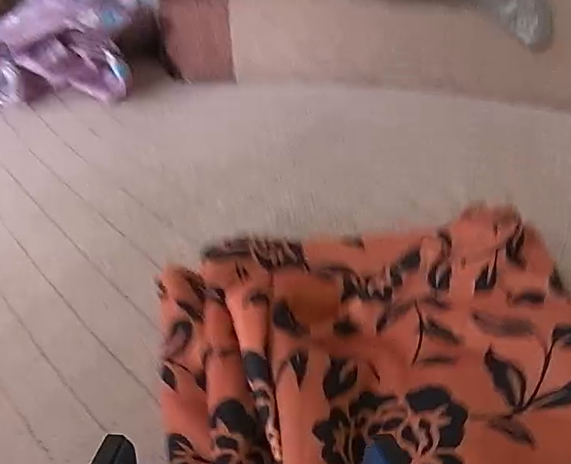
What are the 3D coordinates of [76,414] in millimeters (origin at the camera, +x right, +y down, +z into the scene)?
(-111, 94, 218)

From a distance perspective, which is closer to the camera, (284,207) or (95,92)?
(284,207)

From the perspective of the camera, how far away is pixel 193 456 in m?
0.179

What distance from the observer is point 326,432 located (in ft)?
0.551

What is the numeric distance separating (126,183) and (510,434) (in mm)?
346

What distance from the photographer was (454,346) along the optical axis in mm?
230

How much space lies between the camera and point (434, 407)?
0.633ft

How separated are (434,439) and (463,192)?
0.286m

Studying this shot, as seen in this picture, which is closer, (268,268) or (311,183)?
(268,268)

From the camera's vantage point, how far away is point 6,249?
0.317 m

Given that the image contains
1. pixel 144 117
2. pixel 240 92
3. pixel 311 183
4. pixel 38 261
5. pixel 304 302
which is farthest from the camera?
pixel 240 92

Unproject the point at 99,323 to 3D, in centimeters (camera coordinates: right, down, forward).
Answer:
(-11.4, 5.4, 26.9)

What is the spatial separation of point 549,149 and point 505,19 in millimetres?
214

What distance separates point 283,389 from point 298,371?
11 millimetres

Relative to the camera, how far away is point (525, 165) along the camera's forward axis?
1.566 feet

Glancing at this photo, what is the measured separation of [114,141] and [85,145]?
30mm

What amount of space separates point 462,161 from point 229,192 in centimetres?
24.7

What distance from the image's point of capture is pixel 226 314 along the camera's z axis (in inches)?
9.17

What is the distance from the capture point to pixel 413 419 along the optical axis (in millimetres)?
188

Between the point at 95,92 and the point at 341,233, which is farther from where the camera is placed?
the point at 95,92

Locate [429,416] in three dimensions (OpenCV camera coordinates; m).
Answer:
(0.065, 0.079, 0.189)

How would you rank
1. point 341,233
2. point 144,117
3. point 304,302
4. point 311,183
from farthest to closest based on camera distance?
1. point 144,117
2. point 311,183
3. point 341,233
4. point 304,302

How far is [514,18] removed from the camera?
577 mm
